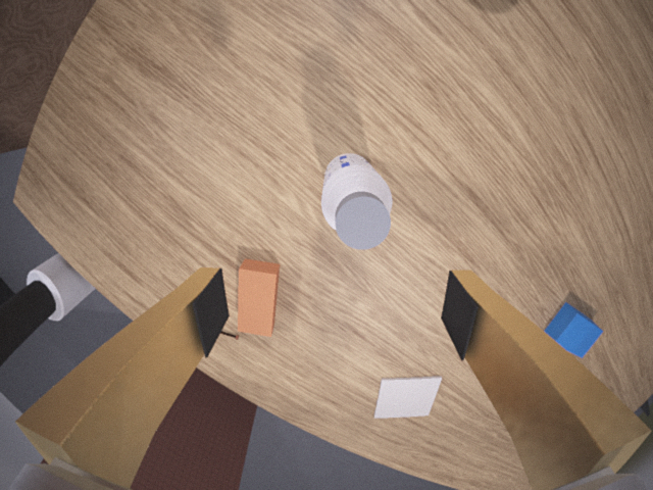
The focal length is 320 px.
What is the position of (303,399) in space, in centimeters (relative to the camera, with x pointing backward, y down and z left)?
(-42.1, 22.2, 3.3)

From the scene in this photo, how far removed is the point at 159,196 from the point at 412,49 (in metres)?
0.301

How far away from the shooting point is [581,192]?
0.301 meters

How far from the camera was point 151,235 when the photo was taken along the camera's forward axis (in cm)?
33.1

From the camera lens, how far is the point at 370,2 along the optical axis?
0.239 m

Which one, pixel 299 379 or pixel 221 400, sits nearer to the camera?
pixel 299 379

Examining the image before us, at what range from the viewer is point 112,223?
0.326 meters

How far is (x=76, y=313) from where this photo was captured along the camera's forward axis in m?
1.530

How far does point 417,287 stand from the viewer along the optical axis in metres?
0.349

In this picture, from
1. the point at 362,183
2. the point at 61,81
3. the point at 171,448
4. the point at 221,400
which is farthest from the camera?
the point at 221,400

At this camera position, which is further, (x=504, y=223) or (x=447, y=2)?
(x=504, y=223)

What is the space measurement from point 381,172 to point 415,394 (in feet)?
1.031

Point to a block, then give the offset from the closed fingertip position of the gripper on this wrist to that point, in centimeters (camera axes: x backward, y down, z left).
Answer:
[257,297], offset (-20.3, 3.5, 7.6)

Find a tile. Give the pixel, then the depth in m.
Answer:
[406,396], 0.412 m

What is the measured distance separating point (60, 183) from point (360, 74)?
38.5 cm

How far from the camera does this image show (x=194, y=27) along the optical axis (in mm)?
247

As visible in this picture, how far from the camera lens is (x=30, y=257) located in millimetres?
1395

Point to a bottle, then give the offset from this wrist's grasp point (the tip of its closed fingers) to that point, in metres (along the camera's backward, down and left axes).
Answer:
[357, 208], offset (-0.041, -0.039, -0.013)

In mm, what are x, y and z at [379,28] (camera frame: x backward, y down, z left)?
(-249, -204, -49)

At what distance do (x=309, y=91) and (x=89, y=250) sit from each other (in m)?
0.340
